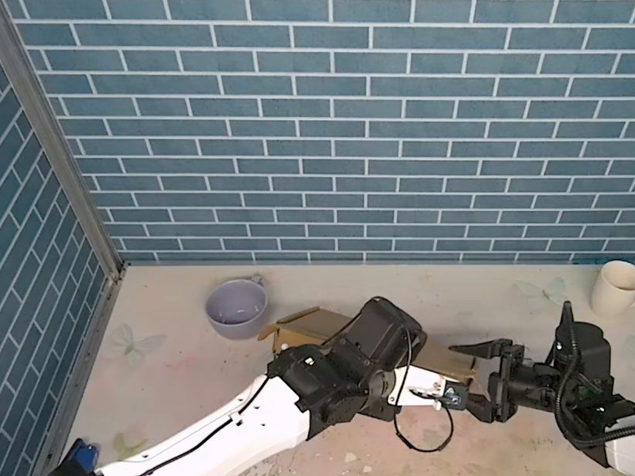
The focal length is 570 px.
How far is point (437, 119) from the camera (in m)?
1.01
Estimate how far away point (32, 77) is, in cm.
93.9
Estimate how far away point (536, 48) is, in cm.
91.4
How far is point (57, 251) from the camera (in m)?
1.07
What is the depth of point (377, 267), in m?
1.26
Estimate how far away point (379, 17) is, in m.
0.88
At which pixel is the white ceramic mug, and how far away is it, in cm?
(619, 286), 109.2 cm
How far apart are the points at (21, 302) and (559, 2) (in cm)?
98.7
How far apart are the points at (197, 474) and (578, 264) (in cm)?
104.9
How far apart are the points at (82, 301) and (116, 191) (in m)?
0.24
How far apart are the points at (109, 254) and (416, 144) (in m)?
0.70
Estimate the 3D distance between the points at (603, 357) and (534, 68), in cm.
53.1
